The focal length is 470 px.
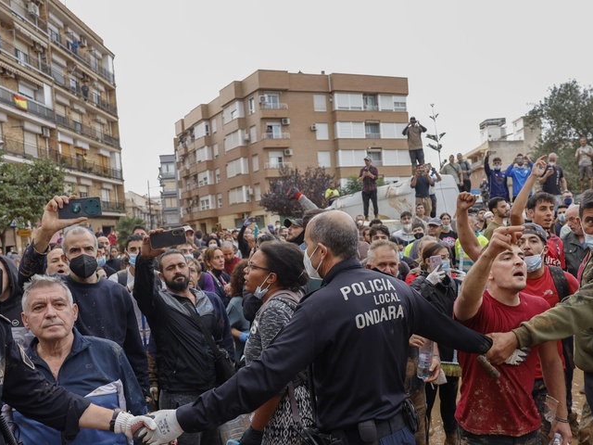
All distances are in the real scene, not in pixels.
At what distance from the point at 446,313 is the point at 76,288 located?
9.66 feet

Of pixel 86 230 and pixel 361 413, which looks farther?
pixel 86 230

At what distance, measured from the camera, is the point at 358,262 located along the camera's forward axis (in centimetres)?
257

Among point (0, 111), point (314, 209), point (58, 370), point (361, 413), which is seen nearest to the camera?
point (361, 413)

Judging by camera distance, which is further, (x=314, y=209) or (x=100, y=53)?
(x=100, y=53)

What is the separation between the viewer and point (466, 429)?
9.96 feet

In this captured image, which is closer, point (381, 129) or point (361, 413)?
point (361, 413)

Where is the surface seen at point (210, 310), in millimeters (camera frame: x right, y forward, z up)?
(-785, 4363, -803)

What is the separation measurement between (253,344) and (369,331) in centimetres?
95

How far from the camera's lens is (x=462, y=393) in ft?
10.2

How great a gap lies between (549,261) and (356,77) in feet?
145

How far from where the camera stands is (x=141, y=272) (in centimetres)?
396

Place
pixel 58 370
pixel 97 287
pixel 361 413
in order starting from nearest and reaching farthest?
pixel 361 413 < pixel 58 370 < pixel 97 287

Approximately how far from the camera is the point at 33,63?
33.8 meters

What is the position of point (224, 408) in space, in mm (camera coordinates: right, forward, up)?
(-336, 2230, -871)

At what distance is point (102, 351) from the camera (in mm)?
3010

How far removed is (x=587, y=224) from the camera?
10.5 ft

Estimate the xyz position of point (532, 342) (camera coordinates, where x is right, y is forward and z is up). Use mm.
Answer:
(1361, 2718, -692)

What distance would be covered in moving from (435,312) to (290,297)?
0.96 m

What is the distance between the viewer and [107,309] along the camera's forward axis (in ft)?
13.1

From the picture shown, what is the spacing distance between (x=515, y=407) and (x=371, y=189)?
43.3ft

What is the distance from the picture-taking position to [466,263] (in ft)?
15.5

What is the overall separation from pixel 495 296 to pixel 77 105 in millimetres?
42087
